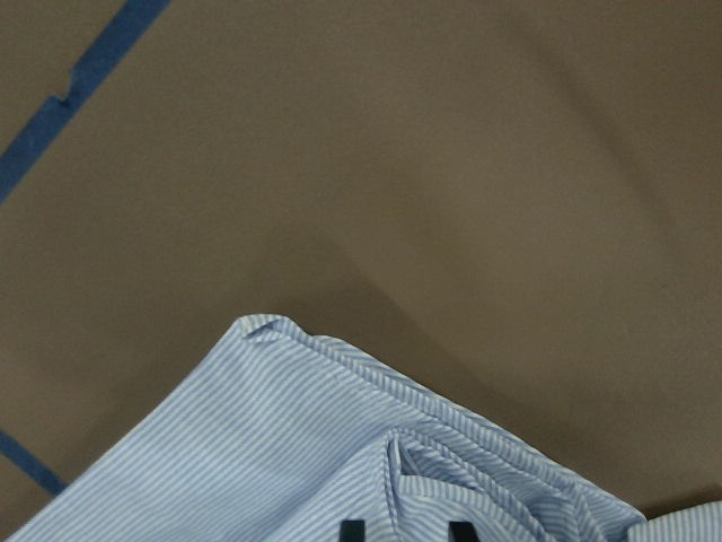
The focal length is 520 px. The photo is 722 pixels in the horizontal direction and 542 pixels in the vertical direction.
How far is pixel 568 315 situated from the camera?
18.6 cm

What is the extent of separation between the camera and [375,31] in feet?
0.52

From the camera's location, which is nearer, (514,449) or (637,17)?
(637,17)

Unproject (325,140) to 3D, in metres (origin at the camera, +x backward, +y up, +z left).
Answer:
(-0.170, 0.042, 0.012)

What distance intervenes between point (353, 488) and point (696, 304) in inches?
5.33

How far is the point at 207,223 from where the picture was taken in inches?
7.10

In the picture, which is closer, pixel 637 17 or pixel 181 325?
pixel 637 17

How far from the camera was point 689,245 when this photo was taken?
0.584ft

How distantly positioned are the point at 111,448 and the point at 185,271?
8.5cm

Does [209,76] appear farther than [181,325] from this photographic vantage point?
No

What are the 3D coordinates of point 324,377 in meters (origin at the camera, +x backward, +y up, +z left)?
(-0.188, -0.039, 0.014)

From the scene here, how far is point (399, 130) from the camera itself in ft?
0.55

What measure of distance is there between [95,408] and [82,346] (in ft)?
0.09

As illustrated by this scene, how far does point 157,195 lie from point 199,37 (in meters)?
0.05

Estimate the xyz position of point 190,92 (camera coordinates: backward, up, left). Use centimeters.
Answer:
(-16.7, 5.7, 5.5)

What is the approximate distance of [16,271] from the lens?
0.19m

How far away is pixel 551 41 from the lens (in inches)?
6.32

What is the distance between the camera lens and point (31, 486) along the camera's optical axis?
218 mm

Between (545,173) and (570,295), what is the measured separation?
4.5 cm

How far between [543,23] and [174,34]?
4.49 inches

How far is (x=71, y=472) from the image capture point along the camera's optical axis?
0.705ft
